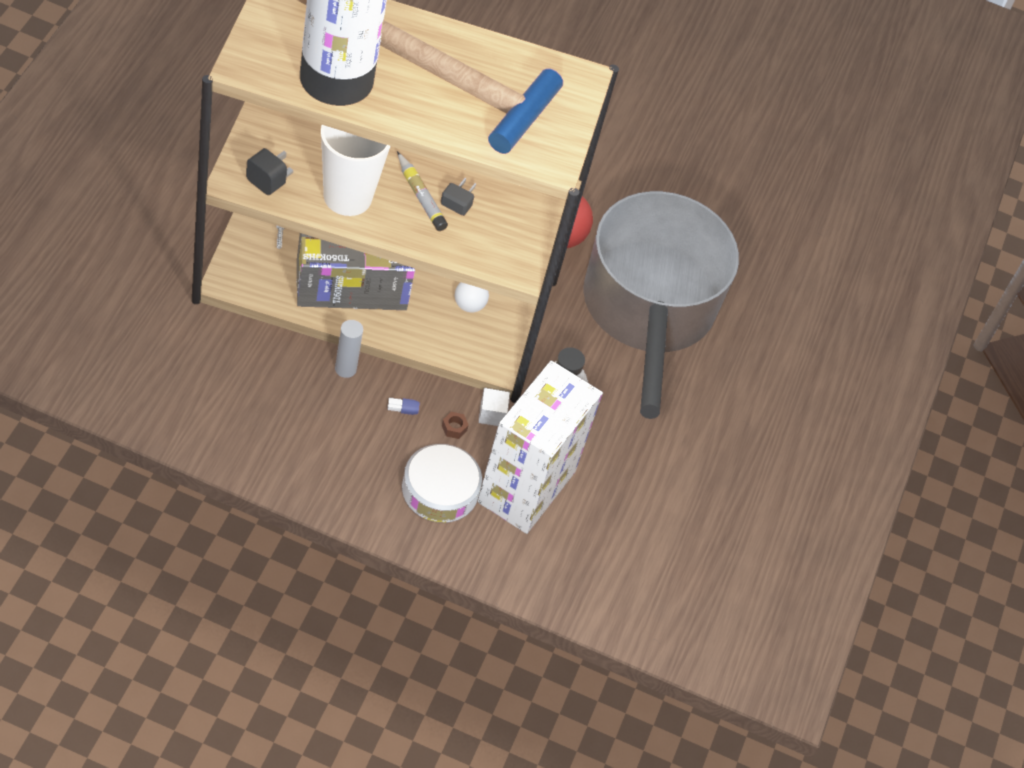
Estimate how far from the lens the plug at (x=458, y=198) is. 2.2 metres
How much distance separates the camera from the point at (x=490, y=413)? 2.3 metres
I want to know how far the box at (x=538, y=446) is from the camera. 2.1 metres
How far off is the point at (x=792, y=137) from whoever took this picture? 2.6 metres
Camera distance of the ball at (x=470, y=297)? 2.3 metres
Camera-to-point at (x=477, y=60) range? 2.1 metres
